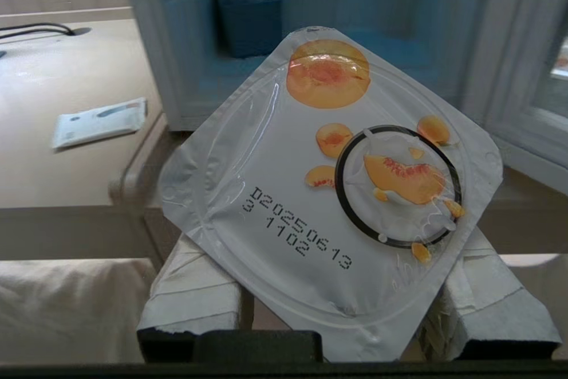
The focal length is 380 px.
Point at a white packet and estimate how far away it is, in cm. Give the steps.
Position in the image: (101, 122)
Opposite edges: (54, 132), (145, 113)
Size in the image = √((145 − 54)² + (132 − 113)²) = 93 px
True size ≈ 12.2 cm
Depth = focal length × true size ÷ size in the image = 380 × 12.2 ÷ 93 = 49.8 cm
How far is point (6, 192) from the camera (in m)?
0.423
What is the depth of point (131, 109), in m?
0.546
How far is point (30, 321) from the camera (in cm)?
73.3
